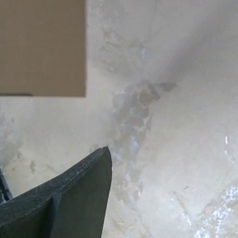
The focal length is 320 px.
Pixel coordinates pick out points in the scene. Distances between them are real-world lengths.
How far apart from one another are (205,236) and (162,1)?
0.33m

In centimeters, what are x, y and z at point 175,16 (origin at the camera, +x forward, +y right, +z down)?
(44.7, 8.0, -14.5)

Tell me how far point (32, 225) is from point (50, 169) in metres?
0.50

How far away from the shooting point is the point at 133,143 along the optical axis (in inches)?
17.50

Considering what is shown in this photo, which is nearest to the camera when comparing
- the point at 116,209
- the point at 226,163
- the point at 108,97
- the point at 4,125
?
the point at 226,163

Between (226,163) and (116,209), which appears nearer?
(226,163)

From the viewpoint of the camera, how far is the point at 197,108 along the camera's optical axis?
0.38 meters

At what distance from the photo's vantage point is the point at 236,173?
0.33 m

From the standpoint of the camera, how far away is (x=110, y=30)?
0.55m

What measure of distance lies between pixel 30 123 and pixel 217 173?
412 millimetres

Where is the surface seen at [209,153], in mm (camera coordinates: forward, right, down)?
(355, 102, 39)

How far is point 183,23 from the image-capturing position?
433mm

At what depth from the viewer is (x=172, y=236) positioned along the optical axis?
1.193 ft

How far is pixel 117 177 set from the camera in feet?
1.48

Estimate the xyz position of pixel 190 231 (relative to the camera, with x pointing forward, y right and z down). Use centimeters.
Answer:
(34.8, 7.8, 12.4)

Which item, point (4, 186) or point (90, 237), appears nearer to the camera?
point (90, 237)

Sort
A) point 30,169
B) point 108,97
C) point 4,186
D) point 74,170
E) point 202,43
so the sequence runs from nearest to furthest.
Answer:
point 74,170 → point 202,43 → point 108,97 → point 30,169 → point 4,186

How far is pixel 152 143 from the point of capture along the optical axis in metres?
0.42

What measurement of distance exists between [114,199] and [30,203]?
1.188 ft

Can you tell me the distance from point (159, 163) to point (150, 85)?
0.11m

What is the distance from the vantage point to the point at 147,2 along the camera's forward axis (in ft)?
1.63

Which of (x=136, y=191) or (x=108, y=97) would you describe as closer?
(x=136, y=191)

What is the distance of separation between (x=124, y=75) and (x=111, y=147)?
0.11 metres
